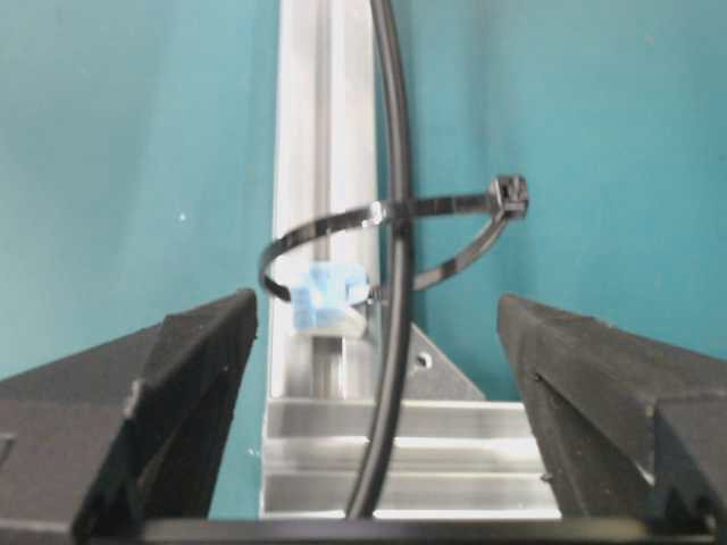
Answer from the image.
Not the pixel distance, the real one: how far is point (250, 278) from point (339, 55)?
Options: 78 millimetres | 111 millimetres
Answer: 78 millimetres
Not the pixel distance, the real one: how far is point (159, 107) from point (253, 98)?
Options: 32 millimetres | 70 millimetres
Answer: 32 millimetres
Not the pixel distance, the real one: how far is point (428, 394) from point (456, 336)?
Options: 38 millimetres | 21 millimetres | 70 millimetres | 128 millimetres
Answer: 38 millimetres
